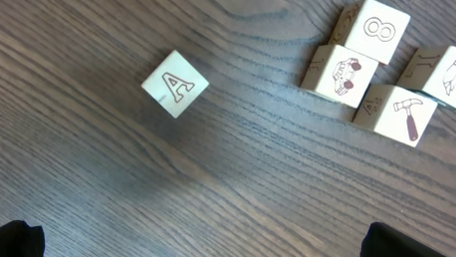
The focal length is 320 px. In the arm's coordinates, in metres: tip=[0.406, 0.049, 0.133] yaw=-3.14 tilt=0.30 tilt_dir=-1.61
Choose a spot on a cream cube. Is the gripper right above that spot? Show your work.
Cream cube: pixel (174, 85)
Going straight down, the gripper lands at: (186, 145)
Gap right in the image ≈ -0.008 m
Gap up in the image ≈ 0.043 m
Image right, in the arm's axes = (cos(yaw), sin(yaw)) = (cos(-3.14), sin(-3.14)) = (-1.000, -0.002)
Image up, in the arm's axes = (-sin(yaw), cos(yaw)) = (0.002, -1.000)
Move = gap right × image right + gap up × image up = -0.008 × (-1.000, -0.002) + 0.043 × (0.002, -1.000) = (0.008, -0.043) m
Target = tip + move = (0.406, 0.049) + (0.008, -0.043) = (0.414, 0.006) m
Distance to move = √(0.008² + (-0.043)²) = 0.044 m
Lined up (within 0.02 m)? 0.044 ≥ 0.02, so no
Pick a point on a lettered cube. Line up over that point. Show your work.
Lettered cube: pixel (341, 72)
Going straight down, the gripper lands at: (186, 145)
Gap right in the image ≈ 0.091 m
Gap up in the image ≈ 0.052 m
Image right, in the arm's axes = (cos(yaw), sin(yaw)) = (cos(-3.14), sin(-3.14)) = (-1.000, -0.002)
Image up, in the arm's axes = (-sin(yaw), cos(yaw)) = (0.002, -1.000)
Move = gap right × image right + gap up × image up = 0.091 × (-1.000, -0.002) + 0.052 × (0.002, -1.000) = (-0.091, -0.052) m
Target = tip + move = (0.406, 0.049) + (-0.091, -0.052) = (0.315, -0.003) m
Distance to move = √((-0.091)² + (-0.052)²) = 0.105 m
Lined up before the move (within 0.02 m)? 0.105 ≥ 0.02, so no
